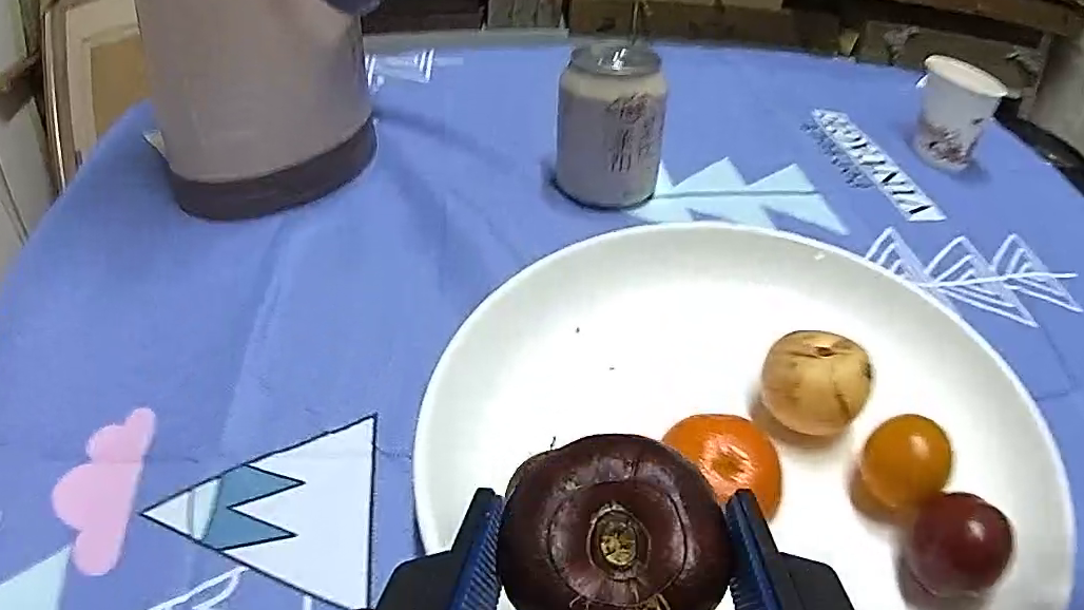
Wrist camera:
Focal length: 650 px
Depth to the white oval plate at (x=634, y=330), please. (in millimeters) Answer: 297 mm.
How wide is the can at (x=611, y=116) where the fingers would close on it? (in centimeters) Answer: 6.1 cm.
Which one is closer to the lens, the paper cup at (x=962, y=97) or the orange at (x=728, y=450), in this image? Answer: The orange.
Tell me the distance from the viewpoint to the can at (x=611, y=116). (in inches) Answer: 13.7 in.
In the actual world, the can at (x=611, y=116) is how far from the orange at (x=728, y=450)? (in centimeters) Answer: 21.9 cm.
